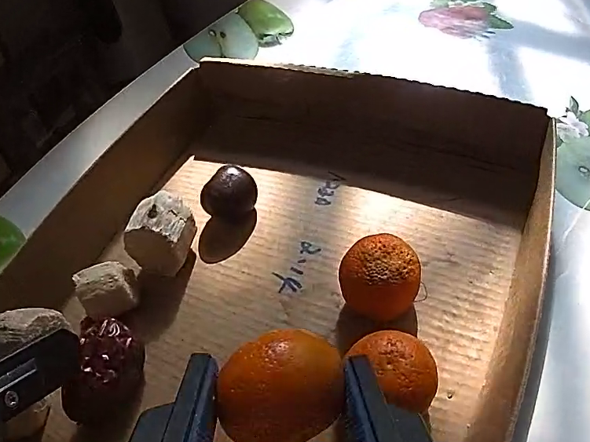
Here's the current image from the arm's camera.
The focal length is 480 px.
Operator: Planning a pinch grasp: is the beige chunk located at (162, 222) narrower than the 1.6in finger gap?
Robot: Yes
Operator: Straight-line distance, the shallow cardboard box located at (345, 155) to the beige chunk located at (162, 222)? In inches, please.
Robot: 4.0
